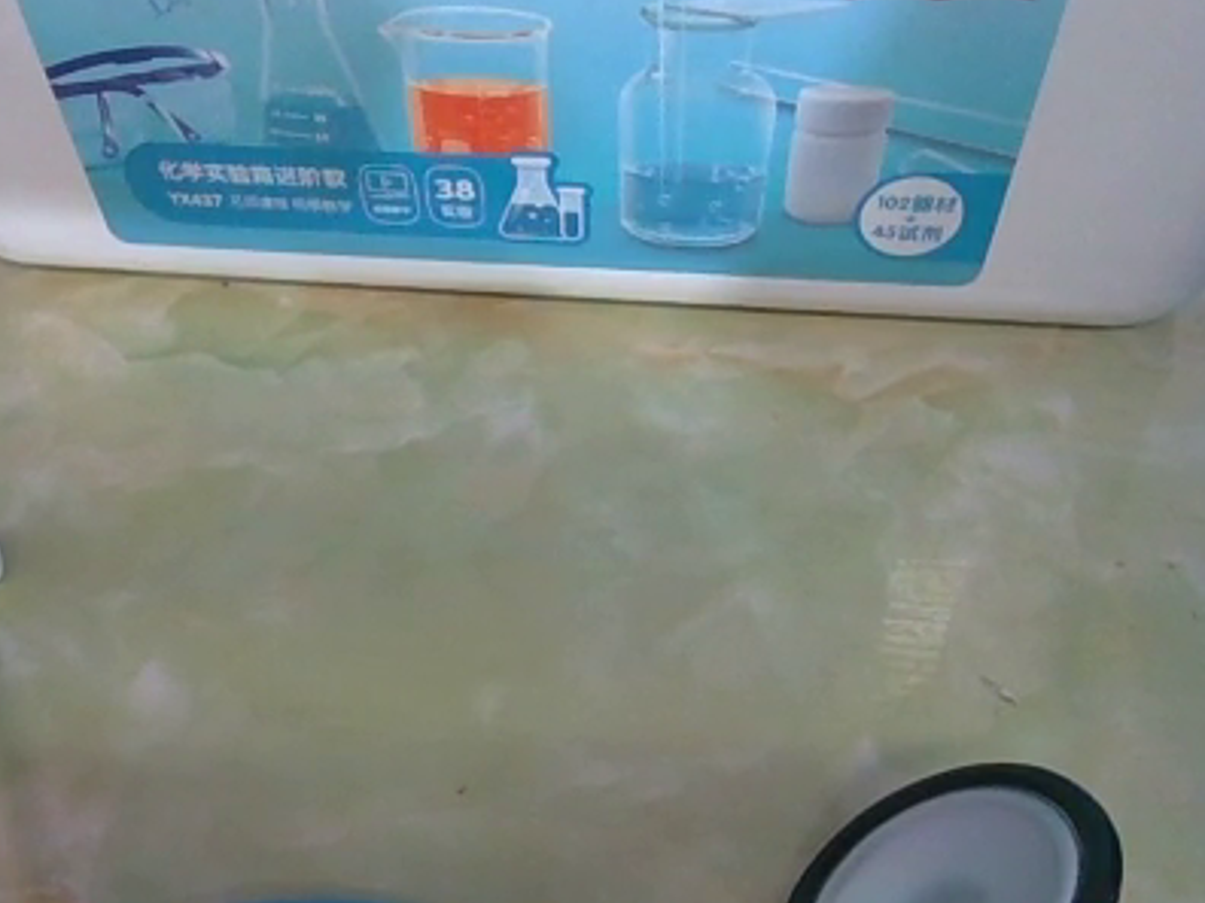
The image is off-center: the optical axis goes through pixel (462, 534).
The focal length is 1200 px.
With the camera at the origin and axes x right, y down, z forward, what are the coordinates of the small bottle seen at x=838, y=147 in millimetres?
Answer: (68, -70, 215)
